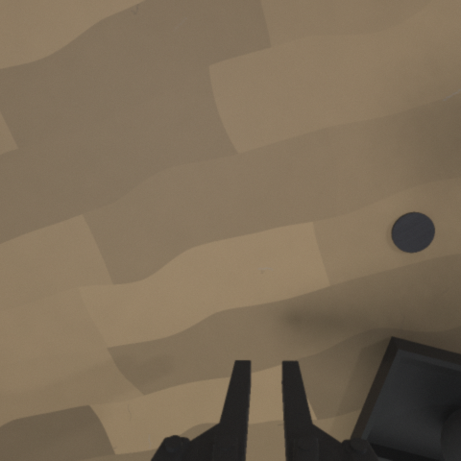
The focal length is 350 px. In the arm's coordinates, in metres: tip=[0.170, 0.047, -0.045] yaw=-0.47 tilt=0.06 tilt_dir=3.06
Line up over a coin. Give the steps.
Coin: pixel (413, 231)
Going straight down, the gripper lands at: (271, 312)
Offset right in the image ≈ 0.070 m
Offset up in the image ≈ 0.048 m
Image right, in the arm's axes = (cos(yaw), sin(yaw)) = (cos(-0.47), sin(-0.47)) = (0.892, -0.453)
Image up, in the arm's axes = (-sin(yaw), cos(yaw)) = (0.453, 0.892)
Move = offset right × image right + offset up × image up = 0.070 × (0.892, -0.453) + 0.048 × (0.453, 0.892) = (0.084, 0.011) m
New position = tip + move = (0.170, 0.047) + (0.084, 0.011) = (0.254, 0.058) m
Distance to move = √(0.084² + 0.011²) = 0.085 m
Lined up before the move (within 0.02 m)? 0.085 ≥ 0.02, so no
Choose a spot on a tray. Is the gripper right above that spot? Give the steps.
Tray: pixel (452, 391)
Going straight down, the gripper lands at: (271, 312)
Offset right in the image ≈ 0.102 m
Offset up in the image ≈ -0.044 m
Image right, in the arm's axes = (cos(yaw), sin(yaw)) = (cos(-0.47), sin(-0.47)) = (0.892, -0.453)
Image up, in the arm's axes = (-sin(yaw), cos(yaw)) = (0.453, 0.892)
Move = offset right × image right + offset up × image up = 0.102 × (0.892, -0.453) + (-0.044) × (0.453, 0.892) = (0.071, -0.085) m
New position = tip + move = (0.170, 0.047) + (0.071, -0.085) = (0.241, -0.038) m
Distance to move = √(0.071² + (-0.085)²) = 0.111 m
Lined up (within 0.02 m)? 0.111 ≥ 0.02, so no
